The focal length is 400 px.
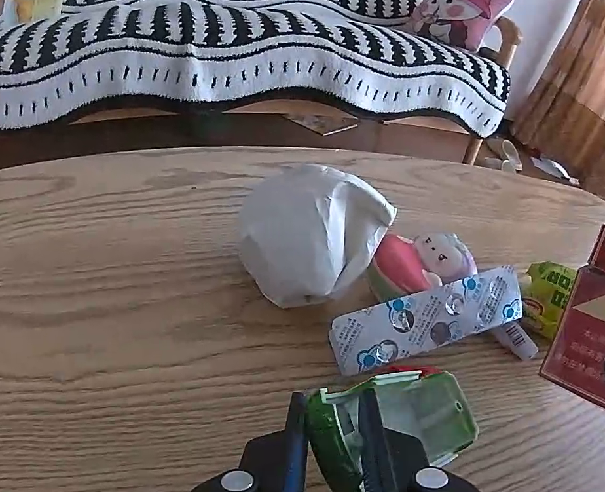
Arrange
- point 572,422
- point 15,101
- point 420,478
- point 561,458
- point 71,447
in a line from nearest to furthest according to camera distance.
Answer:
point 420,478
point 71,447
point 561,458
point 572,422
point 15,101

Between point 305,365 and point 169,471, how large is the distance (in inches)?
3.38

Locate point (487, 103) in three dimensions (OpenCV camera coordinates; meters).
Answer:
(0.521, -0.429, 1.030)

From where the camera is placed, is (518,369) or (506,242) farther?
(506,242)

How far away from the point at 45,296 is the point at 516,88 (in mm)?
2378

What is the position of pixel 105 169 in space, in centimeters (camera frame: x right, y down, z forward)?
(-16.4, -6.8, 30.5)

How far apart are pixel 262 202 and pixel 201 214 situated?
95 millimetres

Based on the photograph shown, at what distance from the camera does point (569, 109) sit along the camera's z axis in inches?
69.18

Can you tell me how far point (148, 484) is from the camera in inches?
5.33

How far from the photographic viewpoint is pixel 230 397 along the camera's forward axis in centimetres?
17.6

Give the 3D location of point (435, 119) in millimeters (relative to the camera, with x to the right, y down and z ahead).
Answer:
(358, -358, 1033)

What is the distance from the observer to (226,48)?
771 millimetres

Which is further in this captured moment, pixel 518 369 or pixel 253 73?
pixel 253 73

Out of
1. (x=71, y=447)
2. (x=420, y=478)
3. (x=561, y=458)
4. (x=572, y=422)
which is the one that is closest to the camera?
(x=420, y=478)

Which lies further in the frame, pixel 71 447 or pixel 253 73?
pixel 253 73

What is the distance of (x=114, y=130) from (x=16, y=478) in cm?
85.1

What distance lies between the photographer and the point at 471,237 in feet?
1.044

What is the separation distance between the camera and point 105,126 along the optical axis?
809mm

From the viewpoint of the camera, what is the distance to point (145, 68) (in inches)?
28.79

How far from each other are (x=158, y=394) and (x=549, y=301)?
23.3cm

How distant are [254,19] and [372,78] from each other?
0.308 meters

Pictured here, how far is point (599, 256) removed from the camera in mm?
170

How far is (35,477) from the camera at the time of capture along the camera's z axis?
123 millimetres
